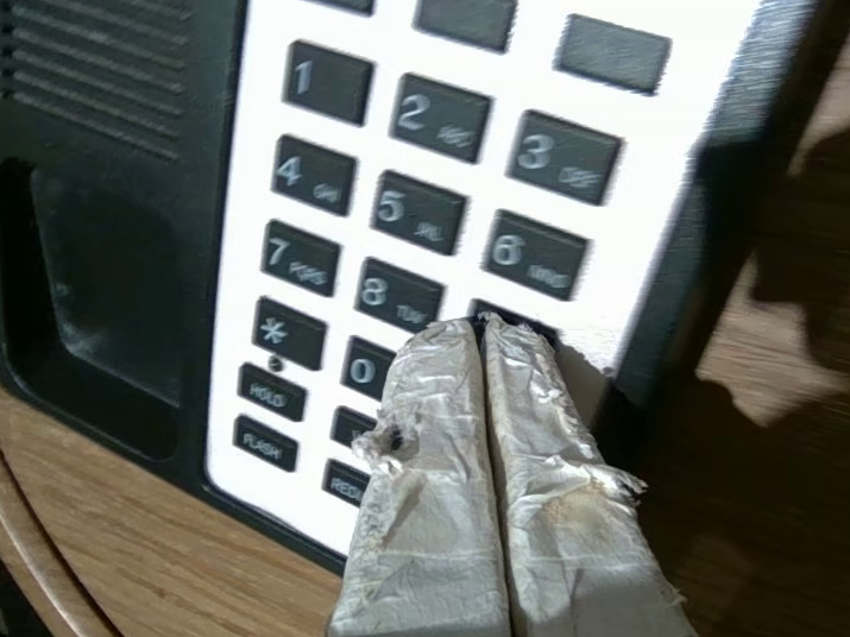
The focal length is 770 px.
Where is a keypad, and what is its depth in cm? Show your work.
Pixel: (421, 208)
Opposite edges: (377, 198), (459, 226)
Apparent size = sqrt((459 - 377)^2 + (226 - 198)^2) = 87 px
Real size: about 1.4 cm
Distance from the camera = focal length * real size / apparent size = 770 * 1.4 / 87 = 12.4 cm
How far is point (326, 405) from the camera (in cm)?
14.1
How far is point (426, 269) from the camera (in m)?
0.123
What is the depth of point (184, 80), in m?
0.129
